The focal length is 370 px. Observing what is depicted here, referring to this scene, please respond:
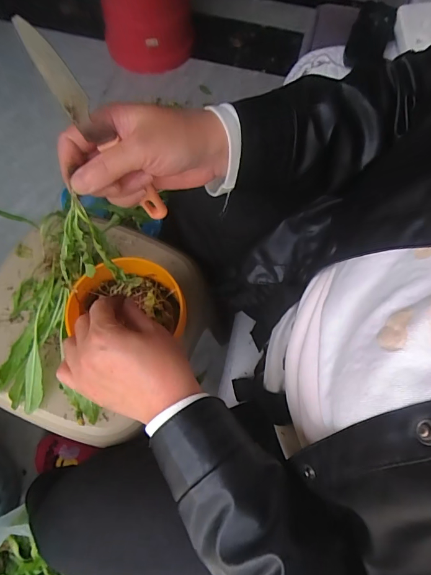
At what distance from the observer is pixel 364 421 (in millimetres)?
198

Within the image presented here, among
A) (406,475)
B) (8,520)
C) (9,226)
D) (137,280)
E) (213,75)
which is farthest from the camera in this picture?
(213,75)

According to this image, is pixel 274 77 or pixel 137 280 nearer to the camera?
pixel 137 280

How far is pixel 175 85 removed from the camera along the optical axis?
1.199 metres

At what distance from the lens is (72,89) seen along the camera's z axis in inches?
9.56

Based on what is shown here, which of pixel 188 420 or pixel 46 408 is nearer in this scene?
pixel 188 420

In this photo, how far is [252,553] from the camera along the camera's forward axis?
9.21 inches

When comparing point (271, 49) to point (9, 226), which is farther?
point (271, 49)

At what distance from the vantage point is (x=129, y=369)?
0.936 feet

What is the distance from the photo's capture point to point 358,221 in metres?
0.267

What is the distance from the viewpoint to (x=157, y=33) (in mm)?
1094

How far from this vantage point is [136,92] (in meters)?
1.205

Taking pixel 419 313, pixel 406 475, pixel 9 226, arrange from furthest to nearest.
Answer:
1. pixel 9 226
2. pixel 419 313
3. pixel 406 475

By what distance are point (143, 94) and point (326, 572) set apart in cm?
129.4

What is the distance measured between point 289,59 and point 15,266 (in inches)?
45.87

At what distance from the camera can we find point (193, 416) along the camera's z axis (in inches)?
10.74

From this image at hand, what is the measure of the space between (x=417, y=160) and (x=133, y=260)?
0.279 m

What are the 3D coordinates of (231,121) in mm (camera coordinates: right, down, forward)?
(12, -127, 287)

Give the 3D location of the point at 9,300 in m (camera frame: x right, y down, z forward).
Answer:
(-0.279, 0.017, 0.507)

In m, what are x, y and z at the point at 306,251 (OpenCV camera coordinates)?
(0.101, -0.040, 0.419)

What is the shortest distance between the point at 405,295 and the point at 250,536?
17.8 cm

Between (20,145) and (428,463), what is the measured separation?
1180 millimetres

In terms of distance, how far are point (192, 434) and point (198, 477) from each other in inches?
1.09
